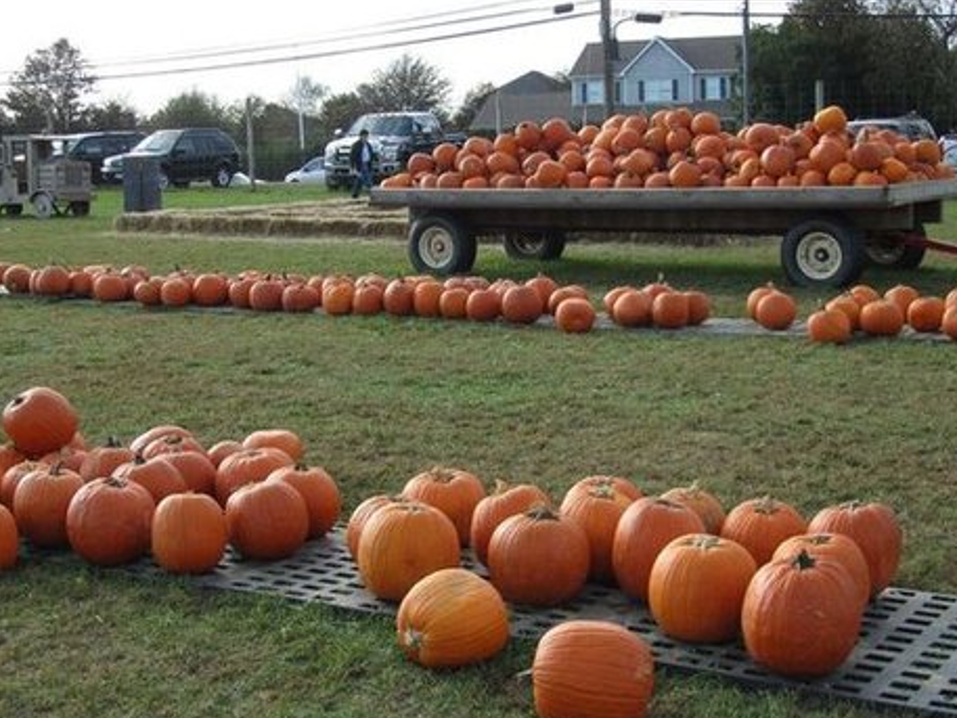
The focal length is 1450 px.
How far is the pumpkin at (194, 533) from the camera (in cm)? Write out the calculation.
Opposite edges: (189, 492), (189, 574)
Real size ~ 26.7 cm
Size in pixels = 574 - 492 = 82 px
Distance from the camera = focal length * real size / size in pixels = 1450 * 26.7 / 82 = 472.1 cm
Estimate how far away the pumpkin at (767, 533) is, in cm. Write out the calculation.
Opposite edges: (740, 545), (789, 504)
Real size ~ 19.0 cm
Size in pixels = sqrt((789 - 740)**2 + (545 - 504)**2) = 64 px
Distance from the camera = focal length * real size / size in pixels = 1450 * 19.0 / 64 = 430.5 cm
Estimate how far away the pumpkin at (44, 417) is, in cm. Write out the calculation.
Opposite edges: (1, 422), (78, 422)
Real size ~ 30.3 cm
Size in pixels = 78 - 1 = 77 px
Distance from the camera = focal length * real size / size in pixels = 1450 * 30.3 / 77 = 570.6 cm
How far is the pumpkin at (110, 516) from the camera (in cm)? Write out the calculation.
Opposite edges: (65, 521), (152, 521)
Real size ~ 28.8 cm
Size in pixels = 152 - 65 = 87 px
Distance from the camera = focal length * real size / size in pixels = 1450 * 28.8 / 87 = 480.0 cm
